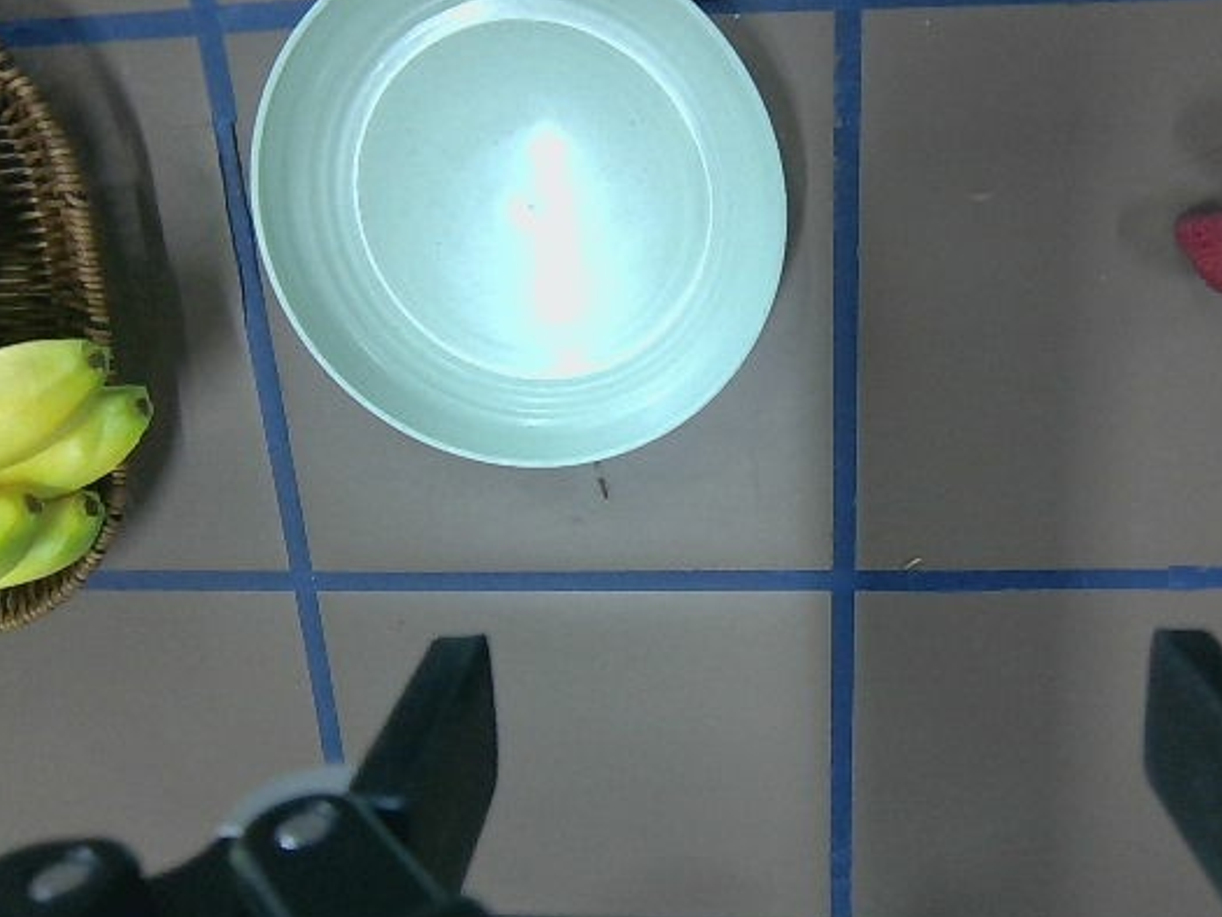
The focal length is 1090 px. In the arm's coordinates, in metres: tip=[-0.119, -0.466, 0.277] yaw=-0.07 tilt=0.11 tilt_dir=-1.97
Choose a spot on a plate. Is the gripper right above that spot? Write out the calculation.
Plate: at (517, 171)
Spot straight below the gripper: (811, 266)
Offset right in the image ≈ -0.109 m
Offset up in the image ≈ 0.039 m
Image right, in the arm's axes = (cos(yaw), sin(yaw)) = (cos(-0.07), sin(-0.07)) = (0.998, -0.070)
Image up, in the arm's axes = (-sin(yaw), cos(yaw)) = (0.070, 0.998)
Move = offset right * image right + offset up * image up = -0.109 * (0.998, -0.070) + 0.039 * (0.070, 0.998) = (-0.106, 0.047) m
Goal = tip + move = (-0.119, -0.466) + (-0.106, 0.047) = (-0.225, -0.419) m
Length of the move = sqrt((-0.106)^2 + 0.047^2) = 0.116 m
Lined up (within 0.02 m)? 0.116 >= 0.02, so no
